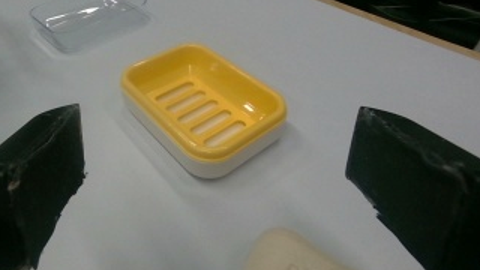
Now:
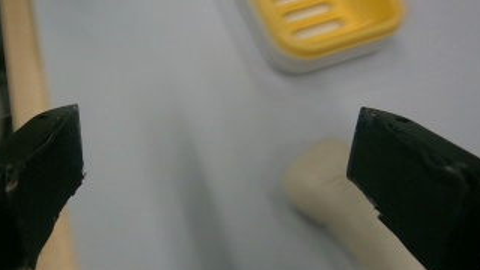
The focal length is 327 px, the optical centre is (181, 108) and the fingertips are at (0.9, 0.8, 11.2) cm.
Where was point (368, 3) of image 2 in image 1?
[256, 103]
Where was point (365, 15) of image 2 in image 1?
[258, 112]
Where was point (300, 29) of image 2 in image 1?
[210, 137]
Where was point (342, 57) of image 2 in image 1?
[253, 151]
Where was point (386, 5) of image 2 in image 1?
[271, 99]
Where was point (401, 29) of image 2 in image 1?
[290, 114]
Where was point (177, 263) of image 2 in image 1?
out of view
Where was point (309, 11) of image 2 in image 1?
[213, 121]
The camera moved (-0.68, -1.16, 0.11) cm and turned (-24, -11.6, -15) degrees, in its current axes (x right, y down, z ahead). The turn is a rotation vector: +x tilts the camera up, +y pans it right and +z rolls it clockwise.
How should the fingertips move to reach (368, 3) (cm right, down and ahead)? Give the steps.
In image 1: (256, 103)
Lens distortion: small, but there's too little parallax to triangulate reliably
Depth ≈ 23.5 cm
Right of the camera ≈ 13.6 cm
Down from the camera ≈ -7.6 cm
Offset = (right, down, depth) - fingertips = (13.6, -7.6, 23.5) - (0.9, 0.8, 11.2) = (12.7, -8.4, 12.3) cm
Between the fingers? no
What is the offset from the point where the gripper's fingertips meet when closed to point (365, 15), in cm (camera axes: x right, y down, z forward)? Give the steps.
In image 1: (258, 112)
Lens distortion: small, but there's too little parallax to triangulate reliably
Depth ≈ 23.8 cm
Right of the camera ≈ 13.5 cm
Down from the camera ≈ -6.9 cm
Offset = (right, down, depth) - fingertips = (13.5, -6.9, 23.8) - (0.9, 0.8, 11.2) = (12.6, -7.7, 12.6) cm
Between the fingers? no
